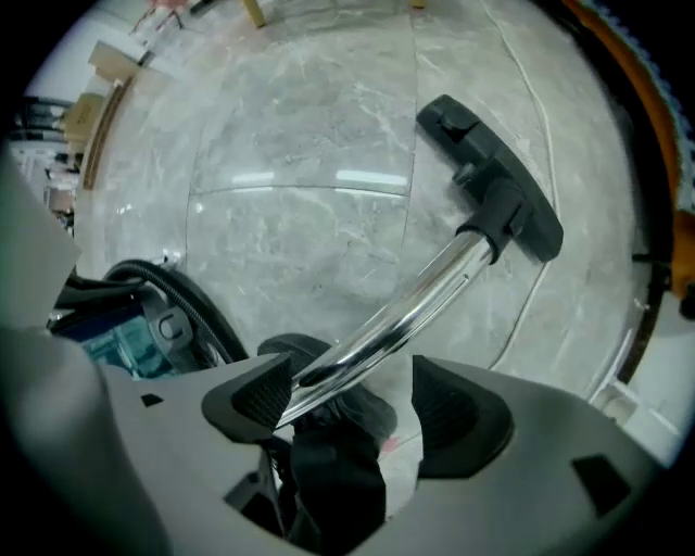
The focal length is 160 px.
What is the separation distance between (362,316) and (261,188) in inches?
8.79

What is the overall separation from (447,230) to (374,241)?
88 millimetres

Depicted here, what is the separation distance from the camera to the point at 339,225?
0.190m

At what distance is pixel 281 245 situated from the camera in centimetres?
20.7

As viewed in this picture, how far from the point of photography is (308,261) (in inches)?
8.09

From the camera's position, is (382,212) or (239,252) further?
(239,252)

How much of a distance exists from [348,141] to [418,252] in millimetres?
160

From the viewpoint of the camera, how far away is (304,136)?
0.172 m

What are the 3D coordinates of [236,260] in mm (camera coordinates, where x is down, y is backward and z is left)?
(-29, -225, 174)

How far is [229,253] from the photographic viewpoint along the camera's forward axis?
0.738 feet

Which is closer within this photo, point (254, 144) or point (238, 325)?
point (254, 144)

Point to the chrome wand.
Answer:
(414, 304)

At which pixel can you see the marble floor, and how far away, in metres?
(305,142), 0.174 metres

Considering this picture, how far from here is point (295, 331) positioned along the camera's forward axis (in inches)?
9.14

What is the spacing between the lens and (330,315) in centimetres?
21.7

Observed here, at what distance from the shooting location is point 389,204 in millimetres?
176

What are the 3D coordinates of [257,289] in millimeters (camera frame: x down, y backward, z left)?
(16, -228, 136)

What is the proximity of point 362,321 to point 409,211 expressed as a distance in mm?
149
